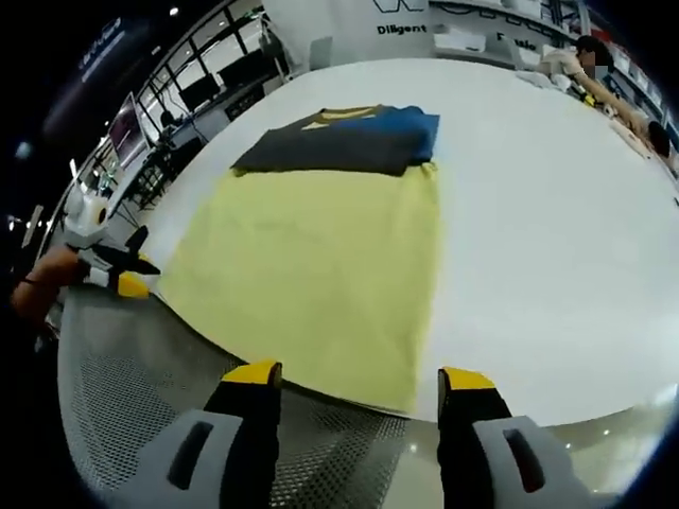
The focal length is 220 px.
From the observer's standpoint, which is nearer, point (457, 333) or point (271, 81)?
point (457, 333)

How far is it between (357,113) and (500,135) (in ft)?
0.804

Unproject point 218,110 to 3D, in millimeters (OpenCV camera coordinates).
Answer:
(-1265, -1469, 1467)

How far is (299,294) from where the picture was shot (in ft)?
0.608

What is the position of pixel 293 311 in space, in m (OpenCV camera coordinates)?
(-0.048, 0.038, 0.178)

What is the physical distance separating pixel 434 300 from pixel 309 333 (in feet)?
0.321

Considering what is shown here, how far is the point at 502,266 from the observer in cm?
15.4

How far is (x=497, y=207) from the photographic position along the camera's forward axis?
18.2 cm

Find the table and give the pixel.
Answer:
(552, 213)

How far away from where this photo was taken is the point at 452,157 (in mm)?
232

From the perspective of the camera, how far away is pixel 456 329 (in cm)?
14.2

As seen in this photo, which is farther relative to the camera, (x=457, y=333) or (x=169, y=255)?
(x=169, y=255)

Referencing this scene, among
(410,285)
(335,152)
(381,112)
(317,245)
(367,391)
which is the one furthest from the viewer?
(381,112)

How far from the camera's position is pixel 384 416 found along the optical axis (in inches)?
4.93

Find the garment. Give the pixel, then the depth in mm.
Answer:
(318, 264), 196 mm

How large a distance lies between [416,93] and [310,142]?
278 millimetres

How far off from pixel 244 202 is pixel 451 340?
0.295m

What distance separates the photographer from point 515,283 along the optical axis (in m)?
0.144

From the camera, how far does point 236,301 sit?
0.650 ft
